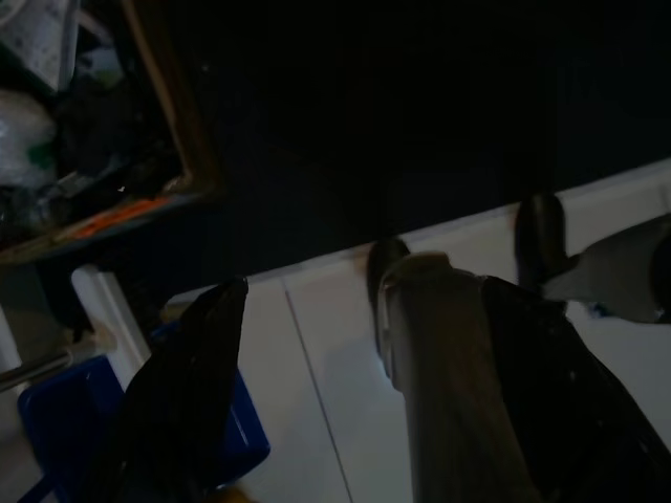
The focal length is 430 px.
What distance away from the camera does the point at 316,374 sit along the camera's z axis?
668 mm

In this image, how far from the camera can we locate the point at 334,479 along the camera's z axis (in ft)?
2.288

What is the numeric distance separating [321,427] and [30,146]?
0.546 m

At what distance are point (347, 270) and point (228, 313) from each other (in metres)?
0.552

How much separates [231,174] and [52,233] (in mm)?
234

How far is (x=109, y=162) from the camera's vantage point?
1.607ft

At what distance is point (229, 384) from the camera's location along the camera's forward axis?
9.5 cm

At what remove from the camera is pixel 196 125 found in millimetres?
556

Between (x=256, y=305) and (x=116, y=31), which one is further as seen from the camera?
(x=256, y=305)

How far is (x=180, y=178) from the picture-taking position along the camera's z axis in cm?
47.0

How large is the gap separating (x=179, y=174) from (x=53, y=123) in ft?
0.494

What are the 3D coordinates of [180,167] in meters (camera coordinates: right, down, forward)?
(-0.179, -0.094, 0.481)

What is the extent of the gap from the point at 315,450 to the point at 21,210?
53.5cm

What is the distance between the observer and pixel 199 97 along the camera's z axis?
59.4cm

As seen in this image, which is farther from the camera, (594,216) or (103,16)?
(594,216)

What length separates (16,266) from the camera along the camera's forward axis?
0.584 m

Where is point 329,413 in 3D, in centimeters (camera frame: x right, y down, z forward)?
(-1.5, 25.9, 67.8)

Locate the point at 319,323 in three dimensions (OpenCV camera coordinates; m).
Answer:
(-0.031, 0.111, 0.656)

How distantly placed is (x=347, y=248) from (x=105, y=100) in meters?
0.362

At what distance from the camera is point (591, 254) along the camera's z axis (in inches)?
17.44

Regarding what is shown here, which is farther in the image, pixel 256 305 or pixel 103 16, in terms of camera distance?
pixel 256 305
